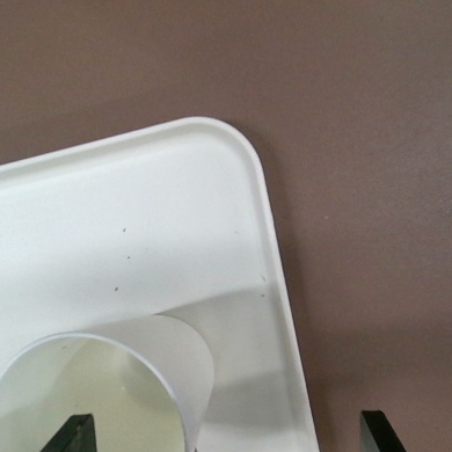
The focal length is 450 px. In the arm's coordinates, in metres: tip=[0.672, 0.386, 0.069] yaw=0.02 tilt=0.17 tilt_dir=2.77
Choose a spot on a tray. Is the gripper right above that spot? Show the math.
Tray: pixel (147, 220)
Going straight down, the gripper lands at: (256, 367)
Gap right in the picture ≈ -0.055 m
Gap up in the picture ≈ 0.076 m
Picture right, in the arm's axes = (cos(yaw), sin(yaw)) = (cos(0.02), sin(0.02)) = (1.000, 0.020)
Picture up, in the arm's axes = (-sin(yaw), cos(yaw)) = (-0.020, 1.000)
Move = gap right × picture right + gap up × picture up = -0.055 × (1.000, 0.020) + 0.076 × (-0.020, 1.000) = (-0.057, 0.075) m
Target = tip + move = (0.672, 0.386) + (-0.057, 0.075) = (0.615, 0.461) m
Distance to move = √((-0.057)² + 0.075²) = 0.094 m
Lined up (within 0.02 m)? 0.094 ≥ 0.02, so no
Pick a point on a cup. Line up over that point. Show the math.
Cup: pixel (151, 393)
Going straight down, the gripper lands at: (256, 367)
Gap right in the picture ≈ -0.055 m
Gap up in the picture ≈ -0.014 m
Picture right, in the arm's axes = (cos(yaw), sin(yaw)) = (cos(0.02), sin(0.02)) = (1.000, 0.020)
Picture up, in the arm's axes = (-sin(yaw), cos(yaw)) = (-0.020, 1.000)
Move = gap right × picture right + gap up × picture up = -0.055 × (1.000, 0.020) + (-0.014) × (-0.020, 1.000) = (-0.055, -0.015) m
Target = tip + move = (0.672, 0.386) + (-0.055, -0.015) = (0.617, 0.371) m
Distance to move = √((-0.055)² + (-0.015)²) = 0.057 m
Already lined up (within 0.02 m)? 0.057 ≥ 0.02, so no
